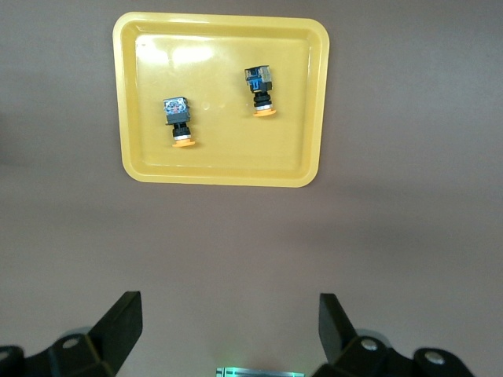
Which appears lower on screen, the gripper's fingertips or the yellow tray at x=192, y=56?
The gripper's fingertips are lower in the photo.
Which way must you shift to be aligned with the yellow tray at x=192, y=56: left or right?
The answer is left.
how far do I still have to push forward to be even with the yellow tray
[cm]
Around 36.3 cm to go.
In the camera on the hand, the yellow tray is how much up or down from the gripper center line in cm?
Estimate: 23.7 cm up.
